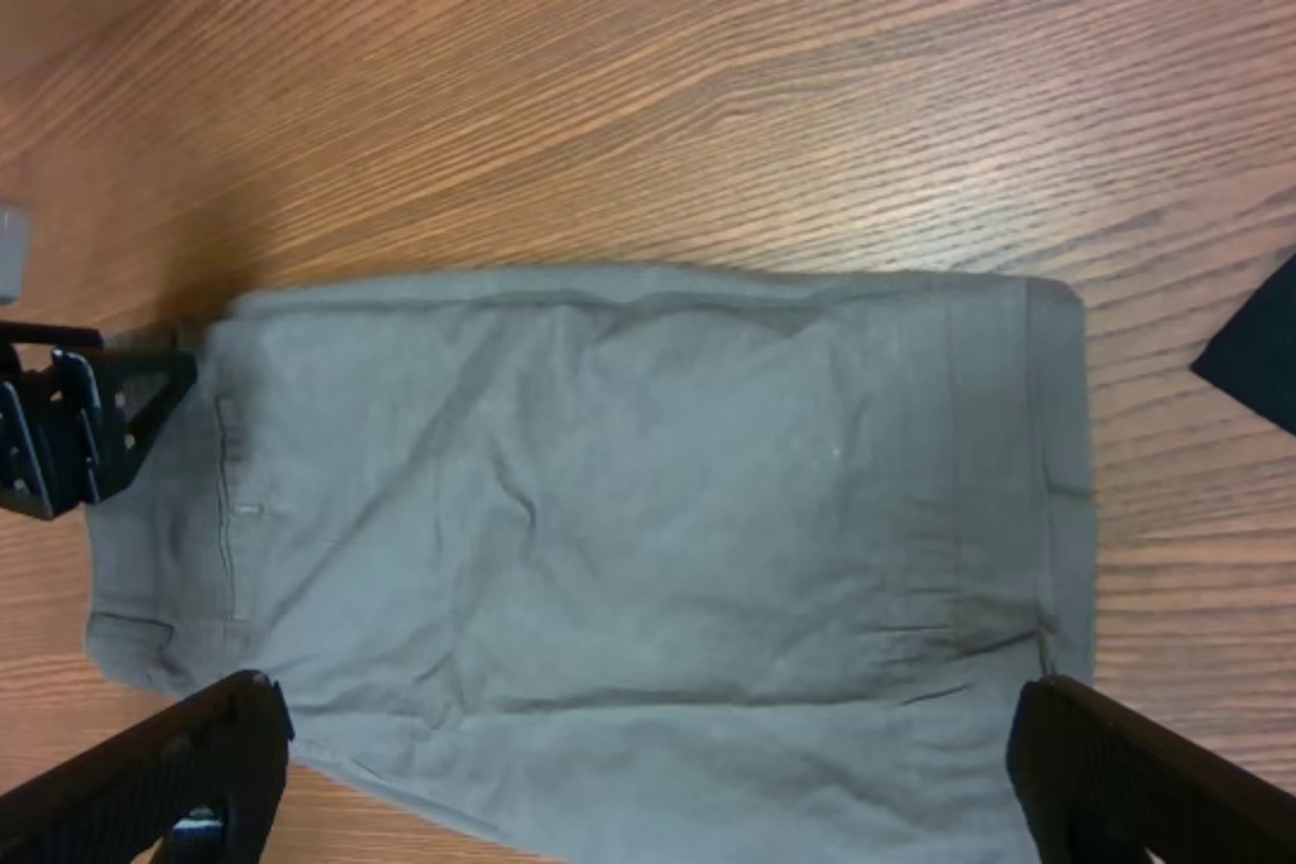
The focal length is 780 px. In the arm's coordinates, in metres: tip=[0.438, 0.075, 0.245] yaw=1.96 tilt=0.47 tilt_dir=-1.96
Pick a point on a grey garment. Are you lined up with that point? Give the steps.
Grey garment: at (625, 529)
Going straight down, the gripper lands at: (850, 454)
Offset right in the image ≈ -0.099 m
Offset up in the image ≈ -0.039 m
Image right, in the arm's axes = (cos(yaw), sin(yaw)) = (cos(1.96), sin(1.96)) = (-0.379, 0.925)
Image up, in the arm's axes = (-sin(yaw), cos(yaw)) = (-0.925, -0.379)
Move = offset right × image right + offset up × image up = -0.099 × (-0.379, 0.925) + (-0.039) × (-0.925, -0.379) = (0.074, -0.077) m
Goal = tip + move = (0.438, 0.075) + (0.074, -0.077) = (0.512, -0.002) m
Length of the move = √(0.074² + (-0.077)²) = 0.107 m
Lined up (within 0.02 m)? 0.107 ≥ 0.02, so no
